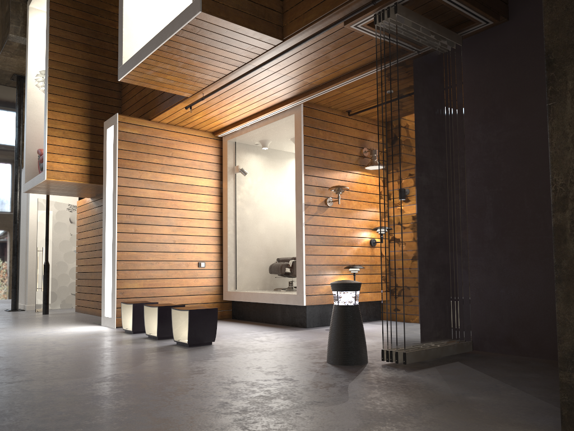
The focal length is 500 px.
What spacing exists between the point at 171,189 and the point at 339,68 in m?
3.32

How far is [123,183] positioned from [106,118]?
174 centimetres

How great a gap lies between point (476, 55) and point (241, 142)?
14.1ft

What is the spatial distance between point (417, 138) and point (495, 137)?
0.97 metres

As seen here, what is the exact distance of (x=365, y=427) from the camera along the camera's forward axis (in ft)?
8.03

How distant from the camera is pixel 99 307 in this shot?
8969 millimetres

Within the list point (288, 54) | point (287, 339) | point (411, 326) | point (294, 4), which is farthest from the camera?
point (287, 339)

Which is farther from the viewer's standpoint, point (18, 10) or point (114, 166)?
point (18, 10)

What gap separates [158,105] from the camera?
7.26m

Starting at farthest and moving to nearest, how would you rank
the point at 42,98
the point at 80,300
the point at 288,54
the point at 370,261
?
the point at 80,300
the point at 42,98
the point at 370,261
the point at 288,54

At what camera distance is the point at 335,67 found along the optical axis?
18.4 ft

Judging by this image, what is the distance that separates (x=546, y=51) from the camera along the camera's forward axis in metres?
2.36

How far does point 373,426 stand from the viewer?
246 centimetres

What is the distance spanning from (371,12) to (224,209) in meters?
4.46

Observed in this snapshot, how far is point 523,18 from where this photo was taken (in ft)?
14.7

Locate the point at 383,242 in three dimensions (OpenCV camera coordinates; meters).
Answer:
(0.81, 0.02, 4.20)

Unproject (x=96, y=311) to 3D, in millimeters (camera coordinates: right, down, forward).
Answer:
(-3481, 1304, 9081)

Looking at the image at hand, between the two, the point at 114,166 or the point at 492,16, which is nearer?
the point at 492,16

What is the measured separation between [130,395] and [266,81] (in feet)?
13.6

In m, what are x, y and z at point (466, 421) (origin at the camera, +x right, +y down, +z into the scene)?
(0.92, 0.92, 2.54)

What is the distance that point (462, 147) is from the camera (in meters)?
4.63

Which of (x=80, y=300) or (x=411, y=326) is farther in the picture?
(x=80, y=300)

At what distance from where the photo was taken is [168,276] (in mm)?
7534
